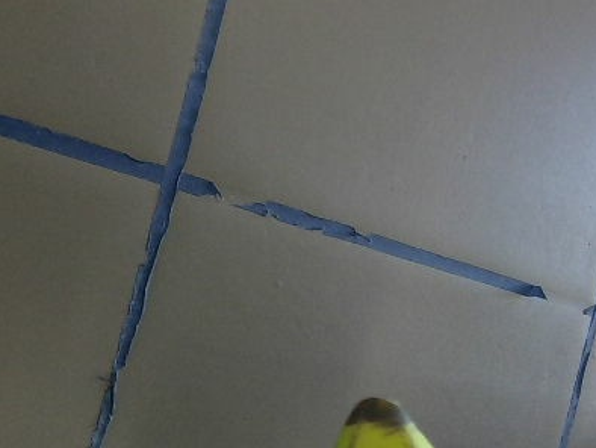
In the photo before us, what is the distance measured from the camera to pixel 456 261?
492 millimetres

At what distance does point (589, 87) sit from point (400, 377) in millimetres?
279

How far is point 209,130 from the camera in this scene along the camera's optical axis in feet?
1.27

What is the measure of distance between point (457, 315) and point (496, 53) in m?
0.19

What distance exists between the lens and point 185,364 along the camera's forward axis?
39.0cm

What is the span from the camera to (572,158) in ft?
1.80

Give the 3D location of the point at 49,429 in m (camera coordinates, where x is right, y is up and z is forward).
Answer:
(-0.124, -0.103, 0.355)

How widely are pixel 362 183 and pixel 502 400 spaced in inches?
8.58

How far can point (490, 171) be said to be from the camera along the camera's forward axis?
503 millimetres

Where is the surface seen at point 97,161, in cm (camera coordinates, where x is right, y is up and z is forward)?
(-9.9, 3.1, 35.7)

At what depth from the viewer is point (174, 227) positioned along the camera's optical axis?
15.00 inches

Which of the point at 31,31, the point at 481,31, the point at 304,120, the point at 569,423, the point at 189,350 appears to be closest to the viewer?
the point at 31,31

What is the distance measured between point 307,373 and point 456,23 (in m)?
0.25

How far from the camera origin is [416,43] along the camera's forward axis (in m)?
0.46

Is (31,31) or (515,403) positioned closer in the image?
(31,31)

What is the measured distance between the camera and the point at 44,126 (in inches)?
13.51

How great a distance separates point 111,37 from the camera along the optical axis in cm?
35.7

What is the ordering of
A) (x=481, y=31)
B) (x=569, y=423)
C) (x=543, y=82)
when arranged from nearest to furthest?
(x=481, y=31) → (x=543, y=82) → (x=569, y=423)

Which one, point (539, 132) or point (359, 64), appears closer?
point (359, 64)

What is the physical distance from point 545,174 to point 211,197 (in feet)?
0.92

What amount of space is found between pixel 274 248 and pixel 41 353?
0.14m

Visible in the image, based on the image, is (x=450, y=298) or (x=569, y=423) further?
(x=569, y=423)

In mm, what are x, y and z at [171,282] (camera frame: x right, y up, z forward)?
(-68, -32, 383)
